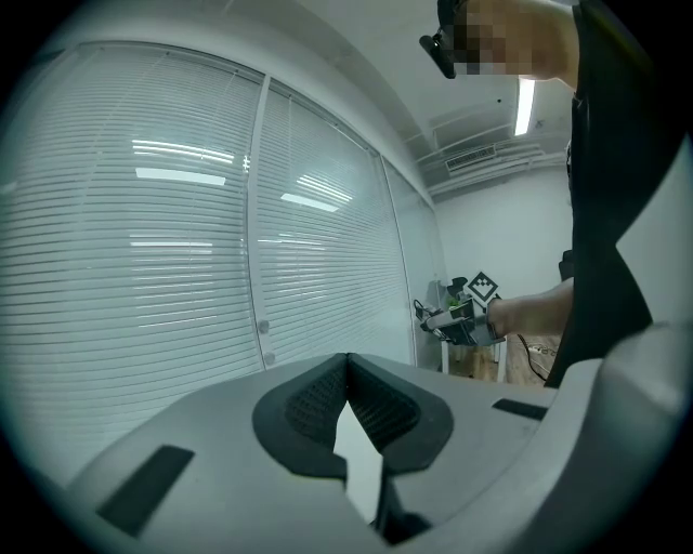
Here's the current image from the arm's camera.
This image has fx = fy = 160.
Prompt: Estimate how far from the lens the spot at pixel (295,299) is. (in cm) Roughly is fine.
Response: 54cm

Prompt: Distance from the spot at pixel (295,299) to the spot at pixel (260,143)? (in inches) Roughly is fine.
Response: 24in

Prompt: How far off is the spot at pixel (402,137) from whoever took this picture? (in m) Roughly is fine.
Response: 2.16m

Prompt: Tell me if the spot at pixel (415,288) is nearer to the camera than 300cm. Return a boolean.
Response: True

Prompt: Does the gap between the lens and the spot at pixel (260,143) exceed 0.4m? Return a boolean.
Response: True

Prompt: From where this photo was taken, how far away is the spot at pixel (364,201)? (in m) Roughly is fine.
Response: 0.98m

